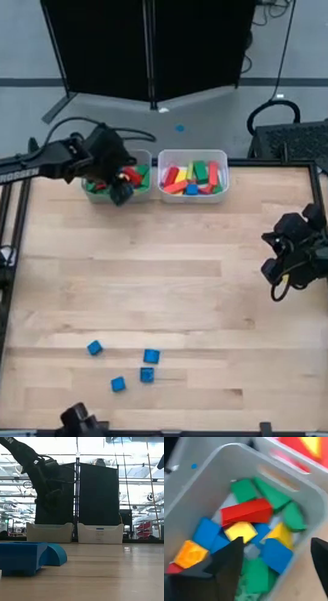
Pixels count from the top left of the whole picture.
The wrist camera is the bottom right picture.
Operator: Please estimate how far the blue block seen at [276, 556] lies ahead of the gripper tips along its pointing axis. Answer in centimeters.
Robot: 4.6
